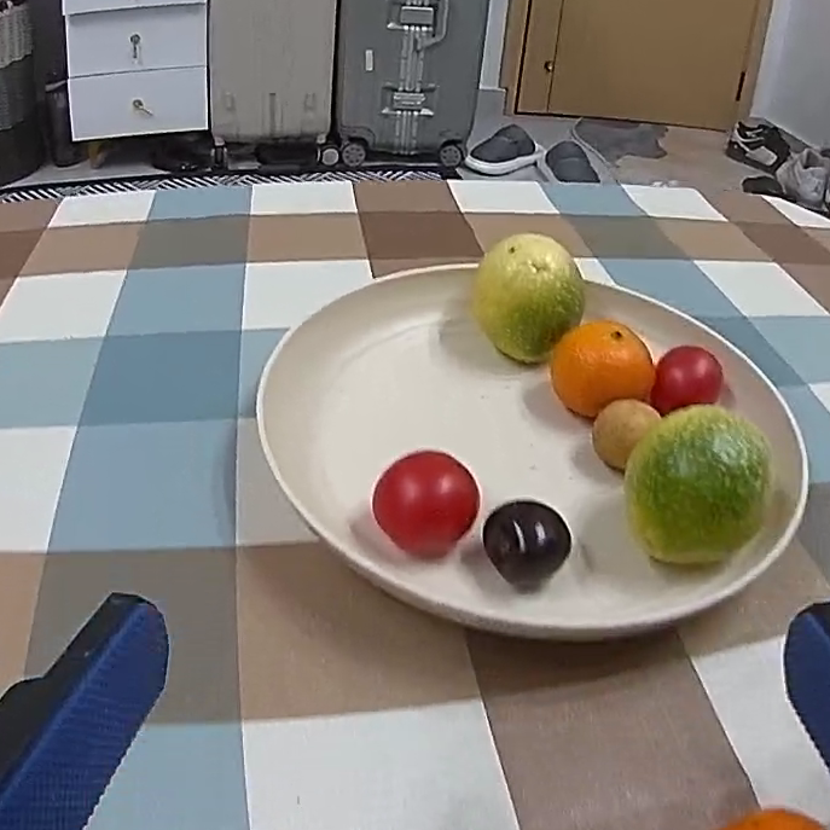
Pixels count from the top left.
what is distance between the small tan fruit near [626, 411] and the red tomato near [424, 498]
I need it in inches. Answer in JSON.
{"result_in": 3.4}
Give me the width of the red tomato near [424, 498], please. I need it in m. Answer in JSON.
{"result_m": 0.031}
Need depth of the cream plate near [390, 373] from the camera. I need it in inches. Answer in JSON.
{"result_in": 11.9}
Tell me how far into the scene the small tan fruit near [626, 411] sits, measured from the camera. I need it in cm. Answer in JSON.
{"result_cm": 26.0}
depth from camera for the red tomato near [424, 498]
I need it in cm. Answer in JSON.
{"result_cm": 21.6}
